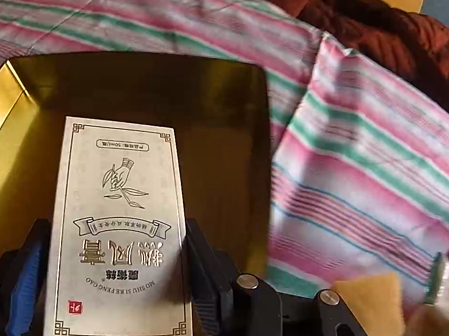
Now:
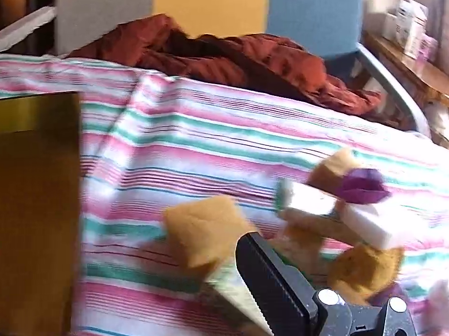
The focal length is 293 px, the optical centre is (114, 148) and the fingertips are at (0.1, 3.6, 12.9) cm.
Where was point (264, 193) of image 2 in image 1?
[419, 259]
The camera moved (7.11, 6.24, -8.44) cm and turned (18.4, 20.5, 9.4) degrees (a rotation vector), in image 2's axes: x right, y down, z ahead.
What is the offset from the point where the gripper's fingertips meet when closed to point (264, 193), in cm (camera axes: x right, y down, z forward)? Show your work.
In image 1: (419, 259)
Lens distortion: too large to triangulate
Depth: about 27.8 cm
Right of the camera: about 15.9 cm
Down from the camera: about 4.8 cm
From the fingertips = (right, down, depth) - fingertips = (15.9, 4.8, 27.8) - (0.1, 3.6, 12.9) = (15.8, 1.2, 14.9) cm
Between the fingers? no
